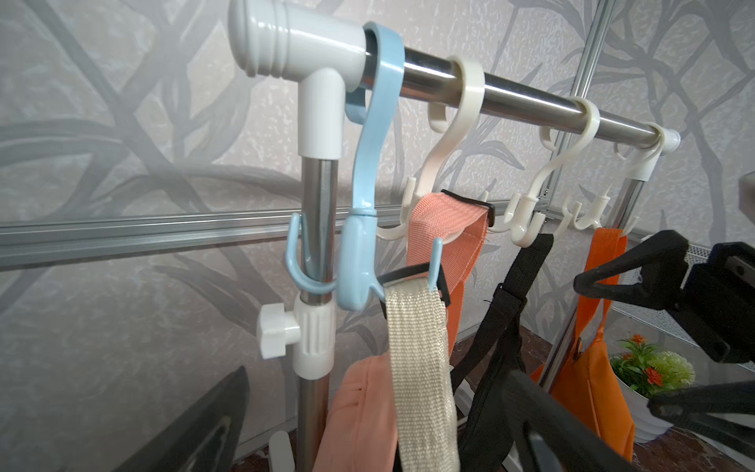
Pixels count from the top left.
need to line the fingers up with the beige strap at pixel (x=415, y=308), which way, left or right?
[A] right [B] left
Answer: [A] right
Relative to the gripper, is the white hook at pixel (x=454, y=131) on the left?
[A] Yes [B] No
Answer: [B] No
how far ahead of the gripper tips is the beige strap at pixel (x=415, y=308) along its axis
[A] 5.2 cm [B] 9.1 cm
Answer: [A] 5.2 cm
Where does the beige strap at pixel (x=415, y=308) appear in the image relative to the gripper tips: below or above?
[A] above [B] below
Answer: [A] above
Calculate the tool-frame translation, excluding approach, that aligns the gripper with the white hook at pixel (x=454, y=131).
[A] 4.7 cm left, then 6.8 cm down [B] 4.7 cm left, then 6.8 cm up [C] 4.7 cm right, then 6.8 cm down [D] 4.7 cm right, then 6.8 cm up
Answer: [D] 4.7 cm right, then 6.8 cm up
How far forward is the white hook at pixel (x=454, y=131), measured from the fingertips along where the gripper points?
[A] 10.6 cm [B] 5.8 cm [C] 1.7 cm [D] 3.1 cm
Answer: [A] 10.6 cm
